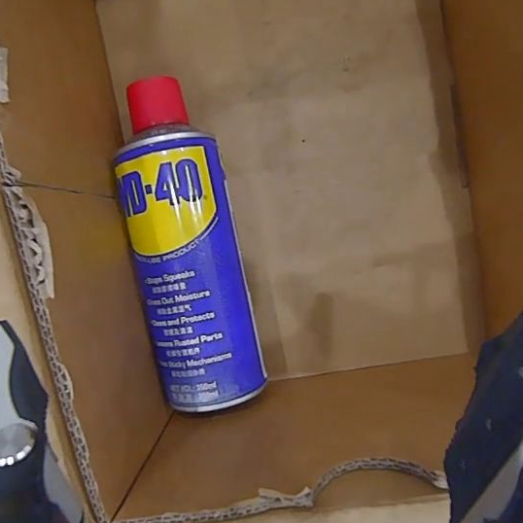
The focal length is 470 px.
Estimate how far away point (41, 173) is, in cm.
19.2
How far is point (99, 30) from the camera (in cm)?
29.2
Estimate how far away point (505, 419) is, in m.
0.085
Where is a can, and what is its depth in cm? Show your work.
Pixel: (185, 263)
Edges: (148, 78), (218, 411)
Size in the image = √((218 − 148)² + (411 − 78)²) = 340 px
True size ≈ 19.3 cm
Depth = focal length × true size / size in the image = 470 × 19.3 / 340 = 26.7 cm
